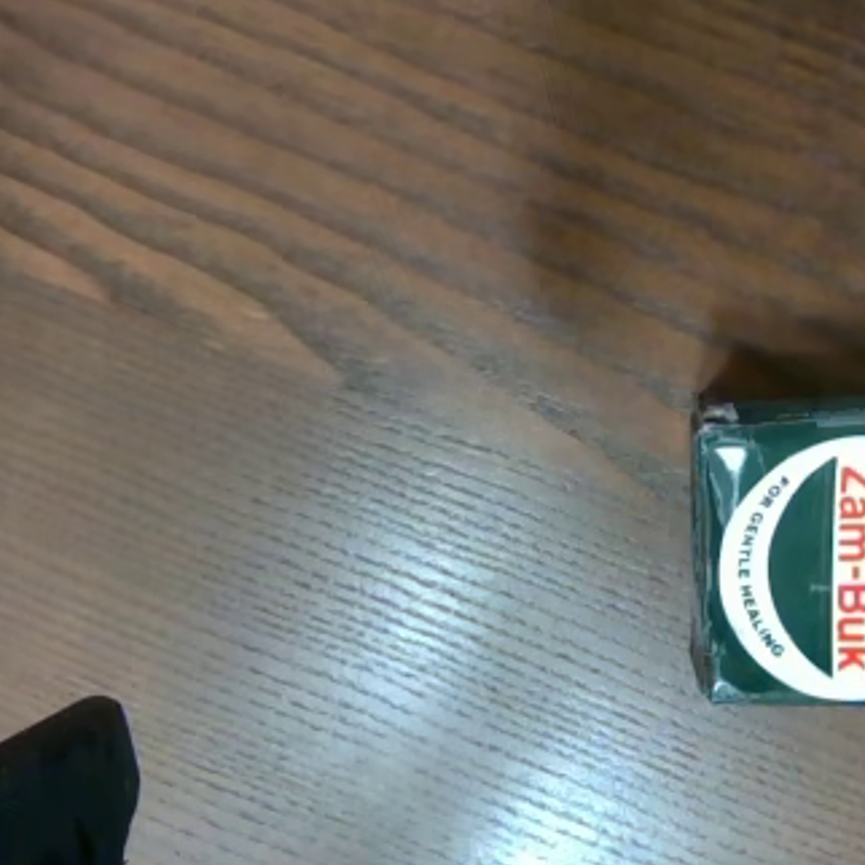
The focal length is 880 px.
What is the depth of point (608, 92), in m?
0.187
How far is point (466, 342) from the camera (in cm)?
20.1
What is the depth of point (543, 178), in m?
0.192
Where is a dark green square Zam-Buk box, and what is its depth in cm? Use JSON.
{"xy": [852, 492], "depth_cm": 17.2}
